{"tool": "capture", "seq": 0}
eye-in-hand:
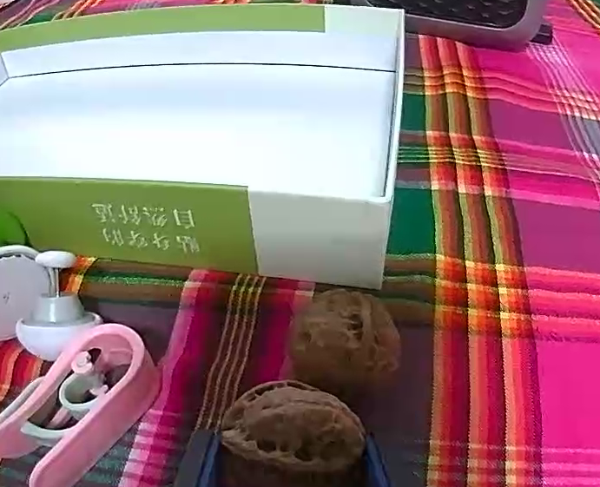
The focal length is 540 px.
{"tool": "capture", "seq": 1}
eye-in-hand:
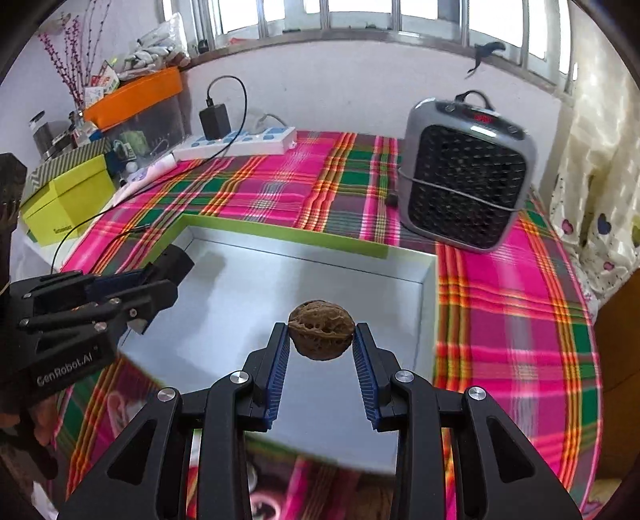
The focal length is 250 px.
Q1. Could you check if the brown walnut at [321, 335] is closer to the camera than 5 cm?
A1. no

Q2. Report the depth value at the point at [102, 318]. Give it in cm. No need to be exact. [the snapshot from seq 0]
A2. 15

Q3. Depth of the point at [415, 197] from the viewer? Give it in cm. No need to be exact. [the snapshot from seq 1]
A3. 19

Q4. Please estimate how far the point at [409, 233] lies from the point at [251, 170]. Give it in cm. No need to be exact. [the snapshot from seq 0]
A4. 7

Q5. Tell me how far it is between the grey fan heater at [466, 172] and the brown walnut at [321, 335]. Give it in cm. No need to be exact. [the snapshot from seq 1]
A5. 16

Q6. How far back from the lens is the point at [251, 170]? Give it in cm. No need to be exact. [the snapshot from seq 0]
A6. 20

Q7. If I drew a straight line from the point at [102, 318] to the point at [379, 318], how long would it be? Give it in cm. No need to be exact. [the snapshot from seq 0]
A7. 8

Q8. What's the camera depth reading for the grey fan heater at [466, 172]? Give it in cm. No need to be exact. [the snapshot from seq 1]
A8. 16

